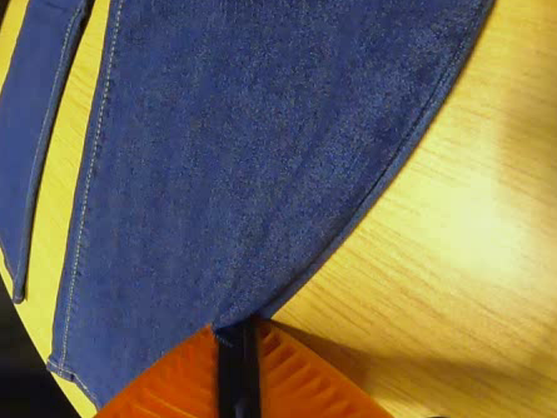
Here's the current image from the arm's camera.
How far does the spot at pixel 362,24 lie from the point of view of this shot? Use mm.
110 mm
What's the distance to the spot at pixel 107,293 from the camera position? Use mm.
222 mm
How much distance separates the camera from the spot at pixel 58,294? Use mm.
280 mm
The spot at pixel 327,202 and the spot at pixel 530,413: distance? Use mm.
100 mm
